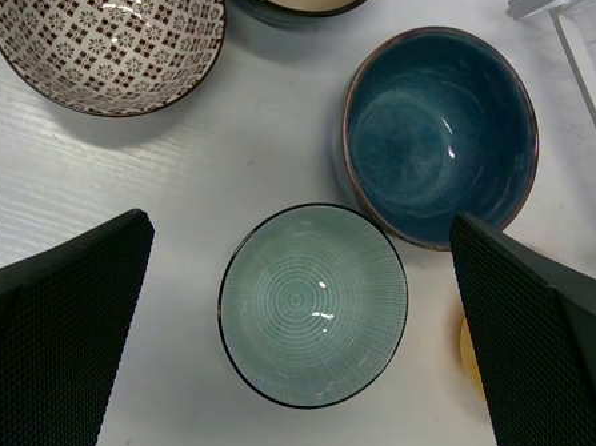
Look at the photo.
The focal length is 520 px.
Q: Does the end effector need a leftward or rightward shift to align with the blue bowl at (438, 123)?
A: Right.
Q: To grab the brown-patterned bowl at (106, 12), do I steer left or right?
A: Left.
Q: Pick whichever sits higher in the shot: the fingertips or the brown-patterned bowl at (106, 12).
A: The brown-patterned bowl at (106, 12).
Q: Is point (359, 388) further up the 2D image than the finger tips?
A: No.
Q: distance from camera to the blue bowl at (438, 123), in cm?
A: 38.6 centimetres.
